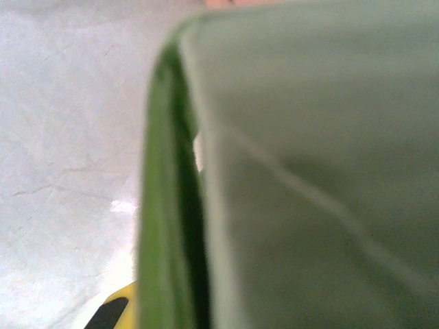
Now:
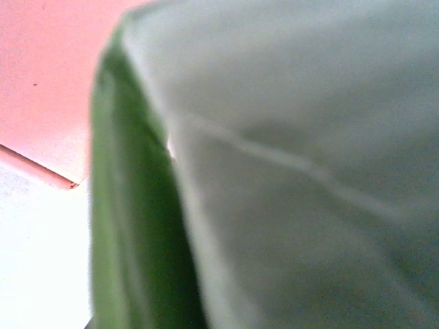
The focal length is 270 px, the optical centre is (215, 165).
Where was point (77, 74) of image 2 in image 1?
out of view
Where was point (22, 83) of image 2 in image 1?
out of view
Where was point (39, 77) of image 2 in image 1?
out of view
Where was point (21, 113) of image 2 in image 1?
out of view
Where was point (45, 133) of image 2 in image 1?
out of view
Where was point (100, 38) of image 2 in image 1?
out of view
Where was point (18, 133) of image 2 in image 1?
out of view
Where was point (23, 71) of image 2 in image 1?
out of view
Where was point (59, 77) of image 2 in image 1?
out of view
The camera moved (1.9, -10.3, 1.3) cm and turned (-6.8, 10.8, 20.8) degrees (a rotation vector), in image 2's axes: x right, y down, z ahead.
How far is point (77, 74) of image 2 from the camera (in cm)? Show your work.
In image 1: out of view, so can't triangulate
Depth ≈ 10.9 cm
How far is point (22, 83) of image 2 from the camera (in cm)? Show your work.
In image 1: out of view, so can't triangulate
Depth ≈ 10.1 cm
